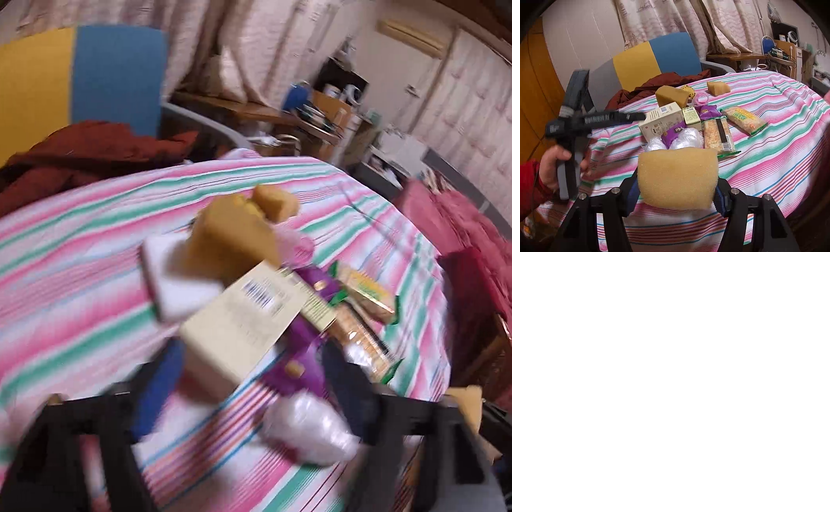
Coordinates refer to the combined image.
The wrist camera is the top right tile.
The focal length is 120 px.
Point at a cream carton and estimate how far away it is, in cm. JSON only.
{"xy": [663, 121], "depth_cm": 24.0}
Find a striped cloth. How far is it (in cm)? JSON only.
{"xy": [772, 151], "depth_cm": 15.4}
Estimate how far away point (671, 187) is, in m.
0.084
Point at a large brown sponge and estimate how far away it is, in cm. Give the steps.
Location: (671, 96)
Opposite edges: (655, 95), (688, 98)
Size in the image = sqrt((688 - 655)^2 + (98 - 95)^2) = 33 px
Real size ≈ 9.0 cm
Distance = focal length * real size / size in the image = 120 * 9.0 / 33 = 32.7 cm
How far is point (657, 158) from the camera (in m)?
0.095
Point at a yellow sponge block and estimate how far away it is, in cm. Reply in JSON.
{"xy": [678, 178], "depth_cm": 8.6}
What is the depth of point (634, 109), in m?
0.467
